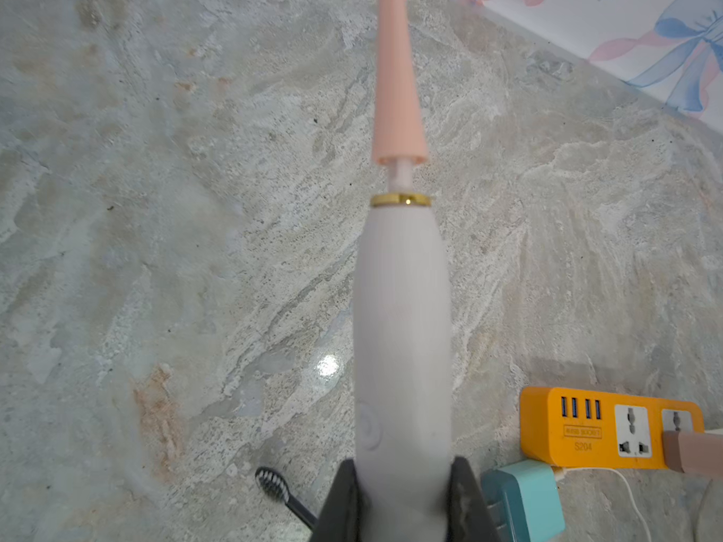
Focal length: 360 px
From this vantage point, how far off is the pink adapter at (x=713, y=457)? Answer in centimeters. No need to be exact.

Maybe 21 centimeters.

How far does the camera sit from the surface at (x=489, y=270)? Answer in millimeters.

286 millimeters, roughly.

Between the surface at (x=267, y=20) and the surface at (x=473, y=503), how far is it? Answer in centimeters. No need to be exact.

I'd say 34 centimeters.

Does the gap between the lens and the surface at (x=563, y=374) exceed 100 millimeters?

yes

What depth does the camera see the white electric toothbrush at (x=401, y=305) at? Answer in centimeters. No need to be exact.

8 centimeters, roughly.

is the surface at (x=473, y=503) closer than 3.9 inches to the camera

yes

